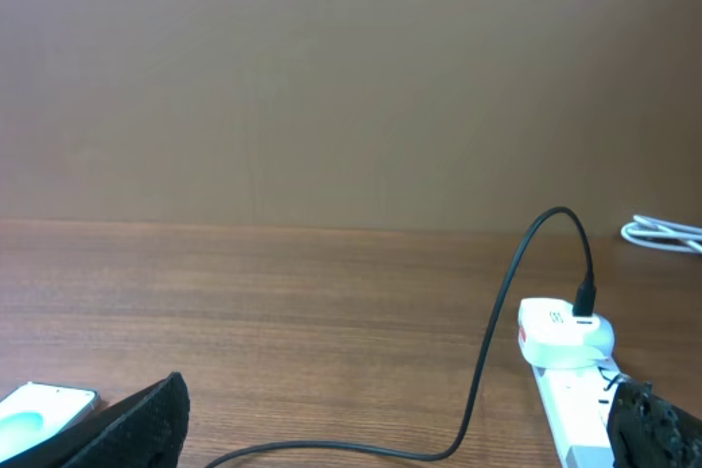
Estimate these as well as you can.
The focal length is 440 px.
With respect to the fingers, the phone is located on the left.
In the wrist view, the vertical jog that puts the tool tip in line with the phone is 17.2 centimetres down.
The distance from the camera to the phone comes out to 31.6 centimetres.
